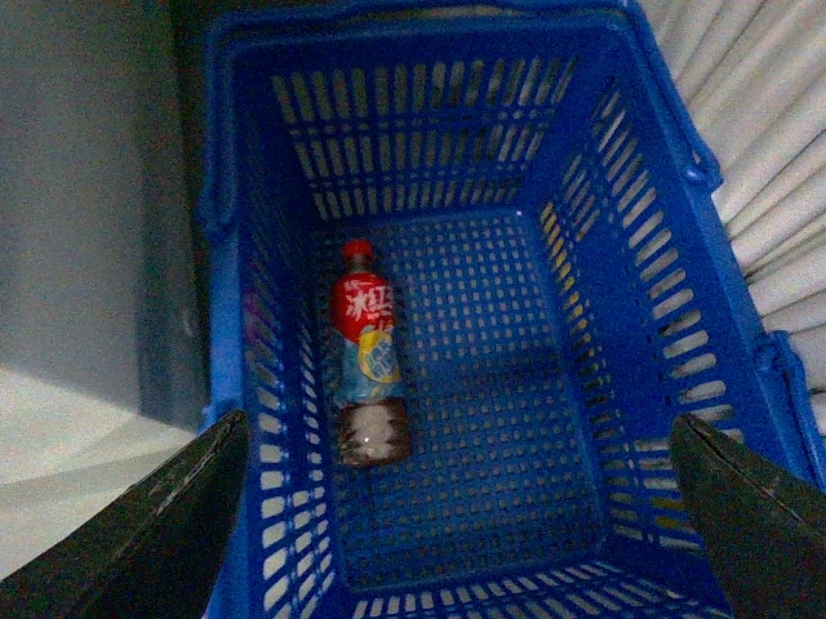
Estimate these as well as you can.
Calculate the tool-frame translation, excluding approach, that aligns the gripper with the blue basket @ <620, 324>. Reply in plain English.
You'd move 17.1 centimeters right and 16.1 centimeters down.
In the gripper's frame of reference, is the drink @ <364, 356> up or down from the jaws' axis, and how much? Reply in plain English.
It's 20.4 centimeters down.
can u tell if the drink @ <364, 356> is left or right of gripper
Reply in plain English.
Left, judging by the image.
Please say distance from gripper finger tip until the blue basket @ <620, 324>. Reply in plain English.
The gap is 38.8 centimeters.
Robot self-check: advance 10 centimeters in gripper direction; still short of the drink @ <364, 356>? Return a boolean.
True
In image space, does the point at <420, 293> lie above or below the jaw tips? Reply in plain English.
The point at <420, 293> appears above the jaw tips in the photo.
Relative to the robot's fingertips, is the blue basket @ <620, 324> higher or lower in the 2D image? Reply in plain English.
In the 2D image, the blue basket @ <620, 324> appears higher than the robot's fingertips.
